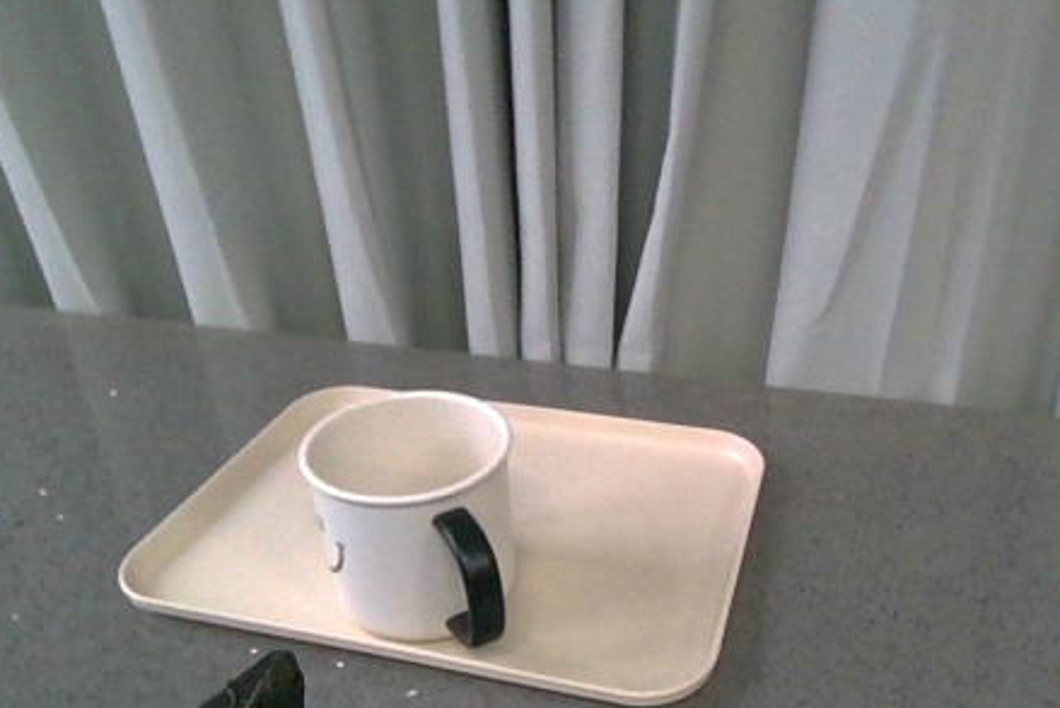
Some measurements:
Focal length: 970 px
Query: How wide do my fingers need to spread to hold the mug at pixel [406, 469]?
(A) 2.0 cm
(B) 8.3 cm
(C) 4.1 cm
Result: (B) 8.3 cm
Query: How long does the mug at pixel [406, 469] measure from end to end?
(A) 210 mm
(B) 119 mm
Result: (B) 119 mm
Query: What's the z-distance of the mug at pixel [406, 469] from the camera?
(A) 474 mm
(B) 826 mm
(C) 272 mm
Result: (A) 474 mm
